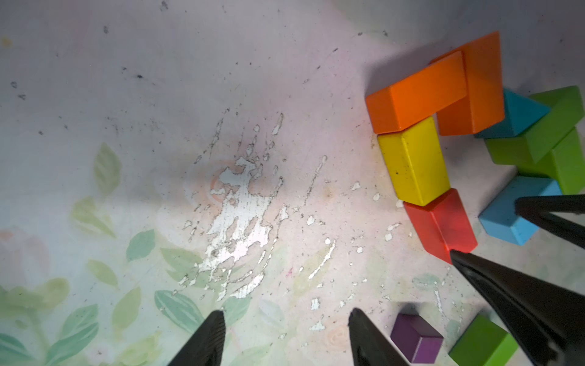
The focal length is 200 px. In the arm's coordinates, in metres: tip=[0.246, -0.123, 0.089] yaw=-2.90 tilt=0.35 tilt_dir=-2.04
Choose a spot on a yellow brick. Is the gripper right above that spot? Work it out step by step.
Yellow brick: pixel (411, 149)
Where the gripper would land: (265, 238)
Gap right in the picture: about 0.105 m
Gap up in the picture: about 0.066 m
Picture right, in the arm's axes = (cos(yaw), sin(yaw)) = (cos(-2.90), sin(-2.90)) = (-0.971, -0.239)
Picture up, in the arm's axes = (-sin(yaw), cos(yaw)) = (0.239, -0.971)
Move = gap right * picture right + gap up * picture up = 0.105 * (-0.971, -0.239) + 0.066 * (0.239, -0.971) = (-0.086, -0.089) m
Target = tip + move = (0.246, -0.123) + (-0.086, -0.089) = (0.160, -0.212) m
Length of the move = sqrt((-0.086)^2 + (-0.089)^2) = 0.124 m
Lined up (within 0.02 m)? 0.124 >= 0.02, so no
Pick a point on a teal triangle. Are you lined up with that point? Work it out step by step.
Teal triangle: pixel (525, 111)
Where the gripper would land: (265, 238)
Gap right in the picture: about 0.204 m
Gap up in the picture: about 0.094 m
Picture right, in the arm's axes = (cos(yaw), sin(yaw)) = (cos(-2.90), sin(-2.90)) = (-0.971, -0.239)
Picture up, in the arm's axes = (-sin(yaw), cos(yaw)) = (0.239, -0.971)
Move = gap right * picture right + gap up * picture up = 0.204 * (-0.971, -0.239) + 0.094 * (0.239, -0.971) = (-0.176, -0.140) m
Target = tip + move = (0.246, -0.123) + (-0.176, -0.140) = (0.070, -0.263) m
Length of the move = sqrt((-0.176)^2 + (-0.140)^2) = 0.225 m
Lined up (within 0.02 m)? 0.225 >= 0.02, so no
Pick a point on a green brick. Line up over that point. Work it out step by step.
Green brick: pixel (486, 346)
Where the gripper would land: (265, 238)
Gap right in the picture: about 0.233 m
Gap up in the picture: about -0.129 m
Picture right, in the arm's axes = (cos(yaw), sin(yaw)) = (cos(-2.90), sin(-2.90)) = (-0.971, -0.239)
Picture up, in the arm's axes = (-sin(yaw), cos(yaw)) = (0.239, -0.971)
Move = gap right * picture right + gap up * picture up = 0.233 * (-0.971, -0.239) + (-0.129) * (0.239, -0.971) = (-0.257, 0.070) m
Target = tip + move = (0.246, -0.123) + (-0.257, 0.070) = (-0.011, -0.053) m
Length of the move = sqrt((-0.257)^2 + 0.070^2) = 0.266 m
Lined up to begin with (within 0.02 m)? 0.266 >= 0.02, so no
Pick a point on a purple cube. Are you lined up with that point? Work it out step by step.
Purple cube: pixel (415, 337)
Where the gripper would land: (265, 238)
Gap right in the picture: about 0.136 m
Gap up in the picture: about -0.097 m
Picture right, in the arm's axes = (cos(yaw), sin(yaw)) = (cos(-2.90), sin(-2.90)) = (-0.971, -0.239)
Picture up, in the arm's axes = (-sin(yaw), cos(yaw)) = (0.239, -0.971)
Move = gap right * picture right + gap up * picture up = 0.136 * (-0.971, -0.239) + (-0.097) * (0.239, -0.971) = (-0.155, 0.062) m
Target = tip + move = (0.246, -0.123) + (-0.155, 0.062) = (0.091, -0.061) m
Length of the move = sqrt((-0.155)^2 + 0.062^2) = 0.167 m
Lined up (within 0.02 m)? 0.167 >= 0.02, so no
